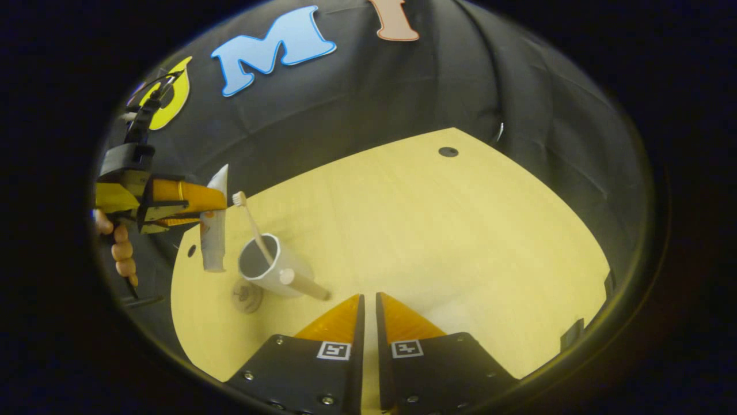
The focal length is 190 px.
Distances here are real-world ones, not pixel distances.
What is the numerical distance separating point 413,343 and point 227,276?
39.4 centimetres

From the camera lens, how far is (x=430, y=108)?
1.514ft

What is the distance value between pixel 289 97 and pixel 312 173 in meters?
0.25

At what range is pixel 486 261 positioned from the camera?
0.742 ft

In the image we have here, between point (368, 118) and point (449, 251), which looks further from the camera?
point (368, 118)

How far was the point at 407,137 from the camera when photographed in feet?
1.72

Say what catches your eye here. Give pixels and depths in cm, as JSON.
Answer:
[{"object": "toothbrush", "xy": [250, 222], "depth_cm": 21.7}, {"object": "coaster", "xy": [246, 295], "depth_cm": 27.2}, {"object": "white cup", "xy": [272, 271], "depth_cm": 19.1}]

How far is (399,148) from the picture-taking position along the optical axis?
1.563 feet

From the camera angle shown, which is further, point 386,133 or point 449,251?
point 386,133

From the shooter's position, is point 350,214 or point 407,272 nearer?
point 407,272

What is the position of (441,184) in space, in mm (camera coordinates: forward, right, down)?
(350, 156, -93)

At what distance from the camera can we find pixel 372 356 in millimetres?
178

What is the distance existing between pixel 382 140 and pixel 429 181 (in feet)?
0.81

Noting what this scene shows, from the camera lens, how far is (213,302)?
0.873 ft

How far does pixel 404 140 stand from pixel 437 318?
1.691 feet

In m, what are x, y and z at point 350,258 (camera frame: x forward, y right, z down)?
(0.290, -0.020, 0.057)

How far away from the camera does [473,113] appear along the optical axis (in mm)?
461

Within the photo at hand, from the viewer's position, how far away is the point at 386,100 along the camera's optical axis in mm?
416
